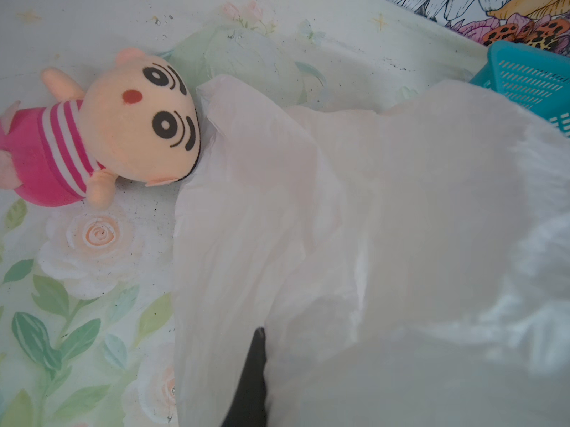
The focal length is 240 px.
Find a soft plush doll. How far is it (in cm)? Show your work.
Location: (124, 129)
Edge pixels: (69, 76), (102, 208)
Span in pixels = sqrt((102 - 69)^2 + (208 - 76)^2) = 136 px
Real span ≈ 12.2 cm
Distance from the camera = focal length * real span / span in pixels = 240 * 12.2 / 136 = 21.5 cm
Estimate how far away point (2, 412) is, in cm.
22.2
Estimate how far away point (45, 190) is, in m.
0.22
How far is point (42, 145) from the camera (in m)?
0.21
